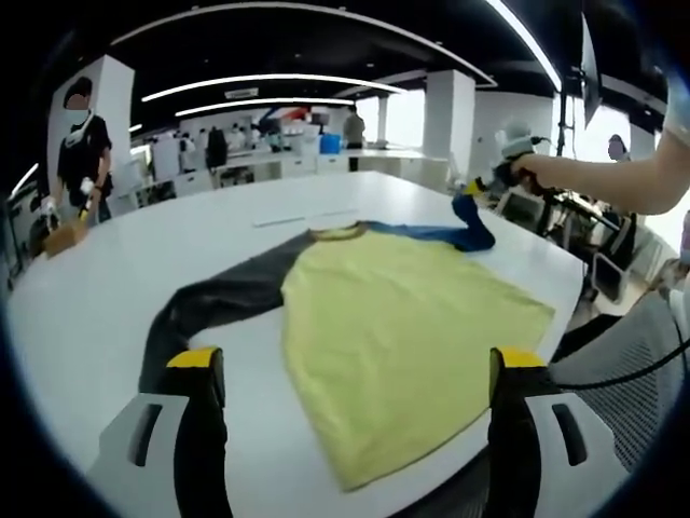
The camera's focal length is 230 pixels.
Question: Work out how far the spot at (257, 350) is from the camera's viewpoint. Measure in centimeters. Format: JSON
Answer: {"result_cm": 21.9}

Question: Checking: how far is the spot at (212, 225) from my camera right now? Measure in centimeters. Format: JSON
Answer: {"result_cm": 53.1}

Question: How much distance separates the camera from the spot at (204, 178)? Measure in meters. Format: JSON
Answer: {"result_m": 1.792}

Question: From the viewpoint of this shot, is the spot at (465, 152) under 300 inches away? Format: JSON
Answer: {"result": true}

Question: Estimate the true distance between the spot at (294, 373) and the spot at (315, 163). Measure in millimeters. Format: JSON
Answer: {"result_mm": 2447}

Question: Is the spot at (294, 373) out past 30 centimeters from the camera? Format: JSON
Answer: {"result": false}

